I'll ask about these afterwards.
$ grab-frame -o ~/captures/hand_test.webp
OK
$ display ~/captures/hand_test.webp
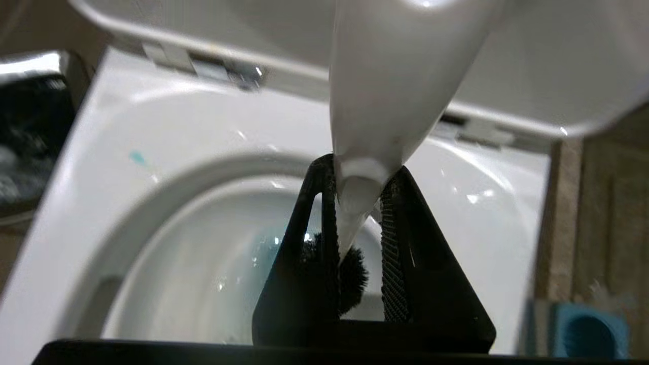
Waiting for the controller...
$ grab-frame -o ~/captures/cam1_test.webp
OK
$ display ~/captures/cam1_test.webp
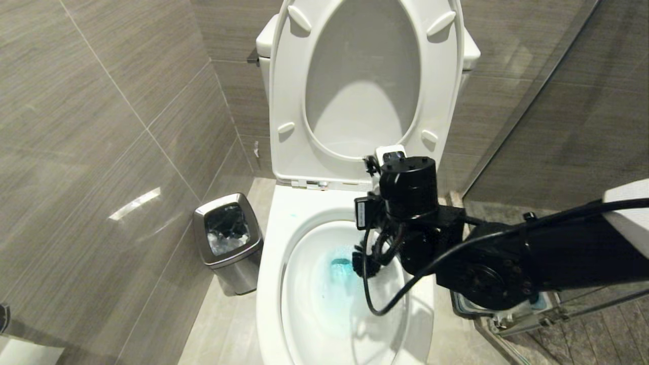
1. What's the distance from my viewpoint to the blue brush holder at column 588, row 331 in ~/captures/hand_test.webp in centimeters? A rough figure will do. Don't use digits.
Forty-eight centimetres
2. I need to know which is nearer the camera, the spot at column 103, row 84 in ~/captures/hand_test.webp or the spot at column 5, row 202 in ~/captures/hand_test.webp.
The spot at column 103, row 84 in ~/captures/hand_test.webp
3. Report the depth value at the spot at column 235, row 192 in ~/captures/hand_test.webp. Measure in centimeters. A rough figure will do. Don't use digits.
Thirty-two centimetres
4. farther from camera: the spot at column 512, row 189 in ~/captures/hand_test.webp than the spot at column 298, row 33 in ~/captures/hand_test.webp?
Yes
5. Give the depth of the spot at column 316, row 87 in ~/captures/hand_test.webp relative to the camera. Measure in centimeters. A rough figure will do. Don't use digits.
Twenty-six centimetres
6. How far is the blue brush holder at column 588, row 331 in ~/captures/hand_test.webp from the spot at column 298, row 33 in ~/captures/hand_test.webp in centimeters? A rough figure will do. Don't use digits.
Fifty-eight centimetres
